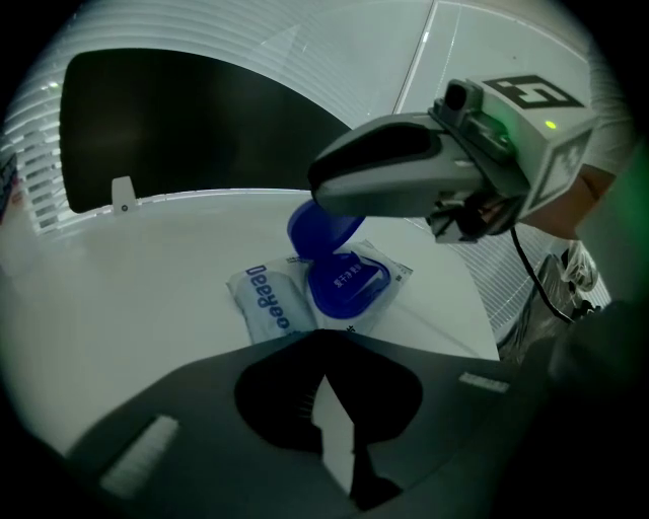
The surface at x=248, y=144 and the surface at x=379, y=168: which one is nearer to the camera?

the surface at x=379, y=168

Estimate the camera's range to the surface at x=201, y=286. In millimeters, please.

about 111 millimetres

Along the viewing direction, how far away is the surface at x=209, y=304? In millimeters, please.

about 103 millimetres

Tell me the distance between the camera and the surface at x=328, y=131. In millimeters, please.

about 355 millimetres

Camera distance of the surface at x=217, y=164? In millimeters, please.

about 222 millimetres

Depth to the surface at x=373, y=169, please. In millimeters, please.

about 80 millimetres

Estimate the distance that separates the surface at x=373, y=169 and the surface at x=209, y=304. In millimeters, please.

about 152 millimetres

